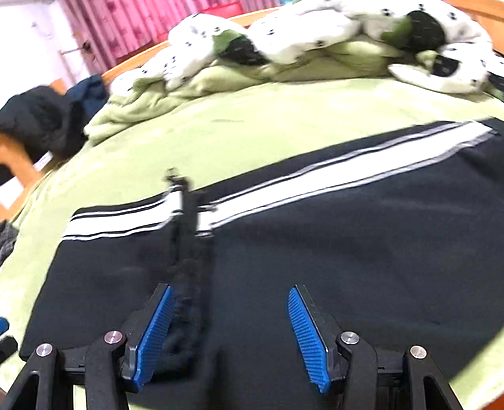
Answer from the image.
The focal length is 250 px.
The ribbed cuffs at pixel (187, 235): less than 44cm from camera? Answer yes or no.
Yes.
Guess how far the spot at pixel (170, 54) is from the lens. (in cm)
68.5cm.
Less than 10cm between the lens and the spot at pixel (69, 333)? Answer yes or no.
No.
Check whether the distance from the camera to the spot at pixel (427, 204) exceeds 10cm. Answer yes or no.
Yes.
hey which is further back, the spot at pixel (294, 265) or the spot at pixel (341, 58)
The spot at pixel (341, 58).
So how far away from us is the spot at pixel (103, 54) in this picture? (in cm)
182.7cm.
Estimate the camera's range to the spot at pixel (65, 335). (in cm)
16.5cm.
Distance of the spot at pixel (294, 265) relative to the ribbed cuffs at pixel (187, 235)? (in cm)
10.9cm.
